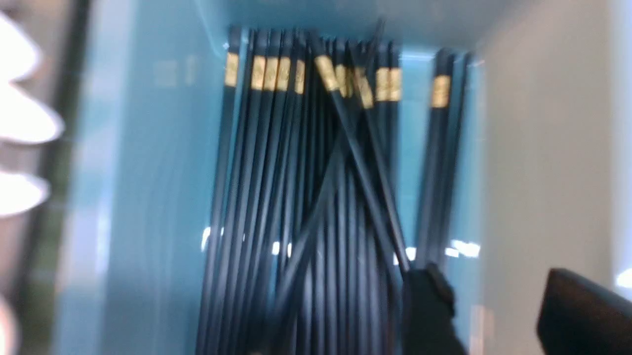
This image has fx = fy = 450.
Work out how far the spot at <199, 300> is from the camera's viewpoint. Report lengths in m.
0.235 m from the camera.
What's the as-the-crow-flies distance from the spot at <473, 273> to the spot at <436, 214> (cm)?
Looks like 3.9 cm.
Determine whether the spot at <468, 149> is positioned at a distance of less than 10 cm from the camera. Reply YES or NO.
NO
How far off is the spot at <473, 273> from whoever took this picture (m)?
Around 0.251 m.
